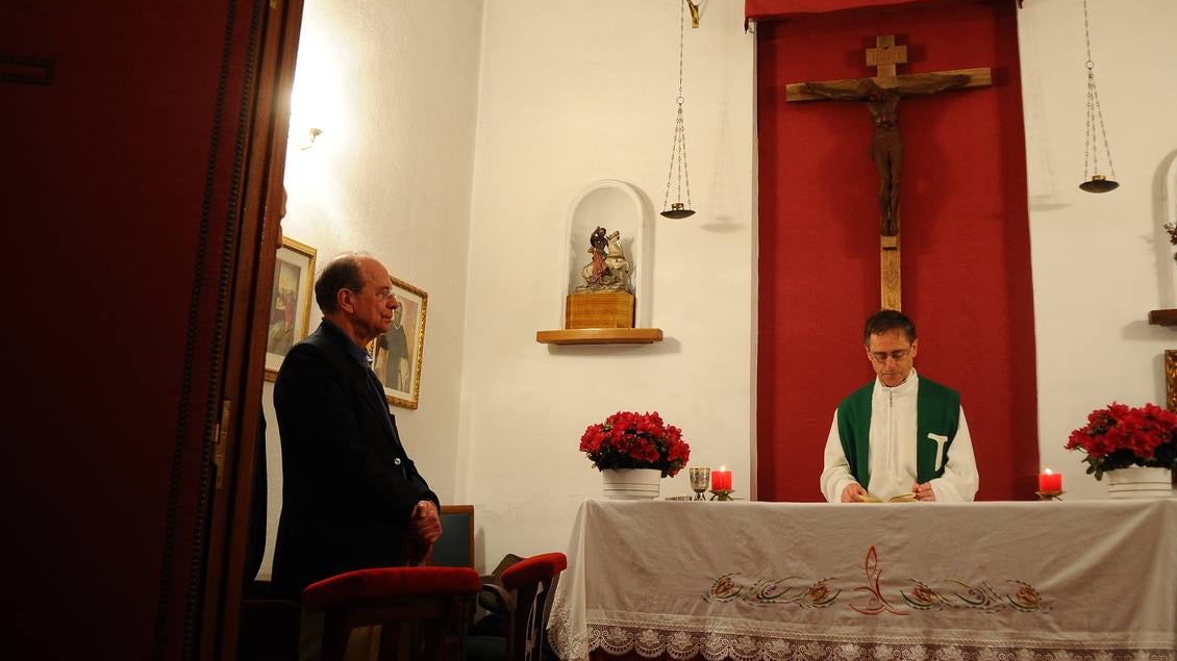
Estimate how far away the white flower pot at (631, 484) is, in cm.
447.7
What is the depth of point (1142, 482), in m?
4.301
